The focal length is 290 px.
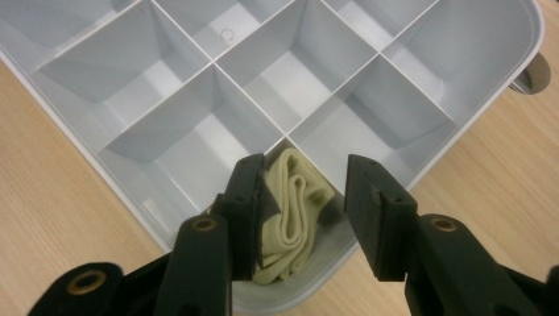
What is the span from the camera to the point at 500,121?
22.7 cm

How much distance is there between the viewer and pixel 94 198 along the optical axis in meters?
0.200

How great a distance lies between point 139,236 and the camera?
0.642 feet

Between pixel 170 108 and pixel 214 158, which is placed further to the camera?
pixel 214 158

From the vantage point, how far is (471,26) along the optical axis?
19.2cm

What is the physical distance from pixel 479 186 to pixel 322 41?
0.159m

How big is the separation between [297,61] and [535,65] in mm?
215

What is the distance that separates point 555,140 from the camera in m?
0.226

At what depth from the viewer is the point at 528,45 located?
161mm

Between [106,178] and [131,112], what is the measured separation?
10.4 cm

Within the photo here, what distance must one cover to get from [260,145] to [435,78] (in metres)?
0.153

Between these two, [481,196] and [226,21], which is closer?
[481,196]

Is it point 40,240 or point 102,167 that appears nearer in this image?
point 102,167

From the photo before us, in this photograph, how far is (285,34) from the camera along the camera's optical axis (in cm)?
20.3

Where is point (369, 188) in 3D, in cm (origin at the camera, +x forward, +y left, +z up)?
(8.1, -2.6, -0.9)

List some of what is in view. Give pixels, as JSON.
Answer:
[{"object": "wall", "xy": [330, 249]}]

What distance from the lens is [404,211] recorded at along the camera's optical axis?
71 mm

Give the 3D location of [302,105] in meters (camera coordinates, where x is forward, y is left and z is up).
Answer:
(0.219, -0.018, 0.040)
